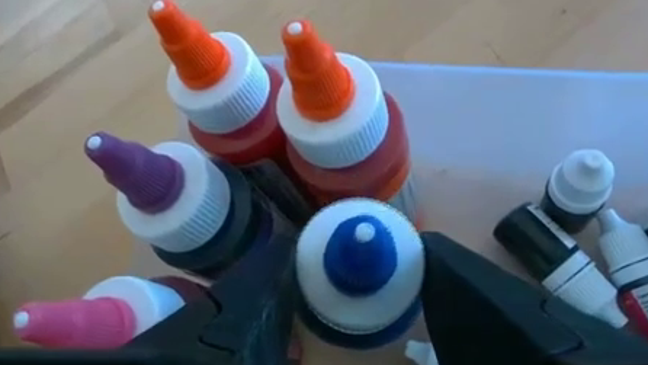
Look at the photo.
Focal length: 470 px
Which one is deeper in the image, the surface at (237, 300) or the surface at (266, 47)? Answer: surface at (266, 47)
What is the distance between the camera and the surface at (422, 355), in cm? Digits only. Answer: 17
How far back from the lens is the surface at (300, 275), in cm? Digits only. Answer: 10
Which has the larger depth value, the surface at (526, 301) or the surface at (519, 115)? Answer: surface at (519, 115)
